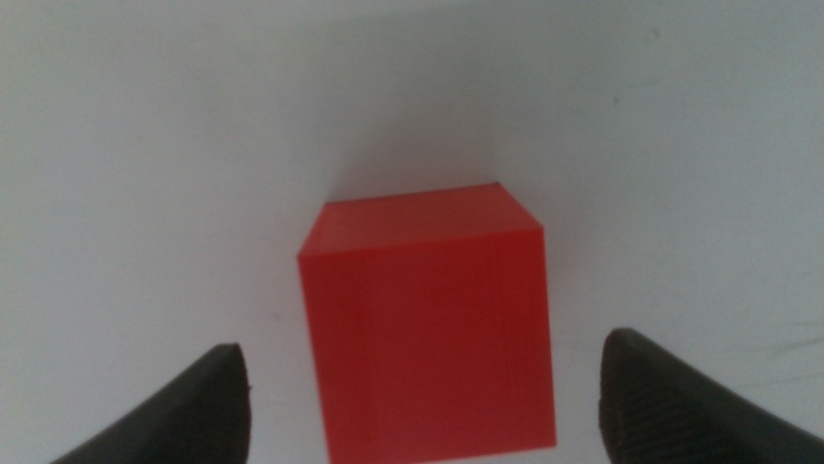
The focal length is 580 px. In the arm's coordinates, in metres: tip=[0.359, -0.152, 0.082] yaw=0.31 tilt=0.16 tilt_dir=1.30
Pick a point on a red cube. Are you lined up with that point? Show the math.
Red cube: at (428, 321)
Going straight down, the gripper lands at: (428, 373)
Offset right in the image ≈ 0.000 m
Offset up in the image ≈ 0.011 m
Image right, in the arm's axes = (cos(yaw), sin(yaw)) = (cos(0.31), sin(0.31)) = (0.952, 0.305)
Image up, in the arm's axes = (-sin(yaw), cos(yaw)) = (-0.305, 0.952)
Move = offset right * image right + offset up * image up = 0.000 * (0.952, 0.305) + 0.011 * (-0.305, 0.952) = (-0.003, 0.010) m
New position = tip + move = (0.359, -0.152) + (-0.003, 0.010) = (0.356, -0.142) m
Length of the move = sqrt((-0.003)^2 + 0.010^2) = 0.010 m
Lined up (within 0.02 m)? 0.010 < 0.02, so yes
